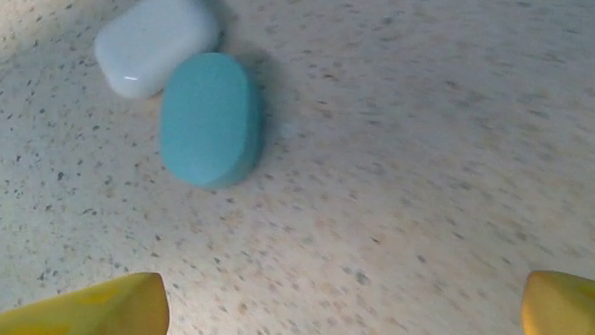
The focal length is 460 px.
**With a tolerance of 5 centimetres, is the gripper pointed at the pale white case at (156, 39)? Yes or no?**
No.

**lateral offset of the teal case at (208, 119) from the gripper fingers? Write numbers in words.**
Left: six centimetres.

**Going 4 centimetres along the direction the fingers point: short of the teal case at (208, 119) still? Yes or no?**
Yes.

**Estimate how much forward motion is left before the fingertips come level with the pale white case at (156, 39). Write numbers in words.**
Fourteen centimetres.

